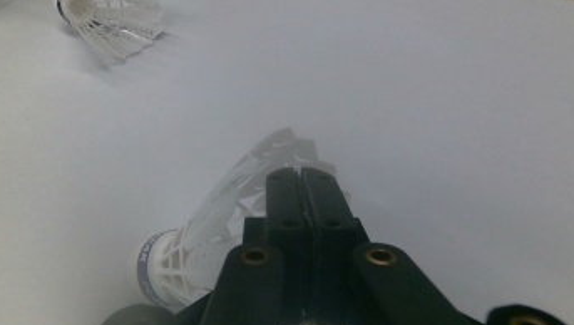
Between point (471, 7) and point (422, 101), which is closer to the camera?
point (422, 101)

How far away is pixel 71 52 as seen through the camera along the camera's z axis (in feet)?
0.797

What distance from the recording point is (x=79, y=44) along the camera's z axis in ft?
0.821

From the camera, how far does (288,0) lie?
28.8 cm

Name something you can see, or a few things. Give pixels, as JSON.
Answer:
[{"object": "held shuttlecock", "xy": [188, 242]}]

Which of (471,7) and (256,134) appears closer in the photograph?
(256,134)

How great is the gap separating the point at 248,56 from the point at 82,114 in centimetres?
10.8

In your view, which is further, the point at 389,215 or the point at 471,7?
the point at 471,7

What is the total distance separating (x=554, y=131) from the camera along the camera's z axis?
0.195 meters

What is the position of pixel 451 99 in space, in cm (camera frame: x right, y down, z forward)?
(9.2, -3.5, 21.1)

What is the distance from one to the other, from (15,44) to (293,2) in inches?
8.09

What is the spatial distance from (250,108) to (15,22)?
0.694 ft

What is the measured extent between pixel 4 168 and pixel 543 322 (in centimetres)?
22.0

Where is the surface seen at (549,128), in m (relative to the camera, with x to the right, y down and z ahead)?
(0.136, -0.018, 0.196)

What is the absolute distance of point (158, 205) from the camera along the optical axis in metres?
0.164

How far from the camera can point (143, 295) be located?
125 millimetres

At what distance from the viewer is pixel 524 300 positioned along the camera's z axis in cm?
13.7

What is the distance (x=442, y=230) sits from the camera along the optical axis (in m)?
0.157
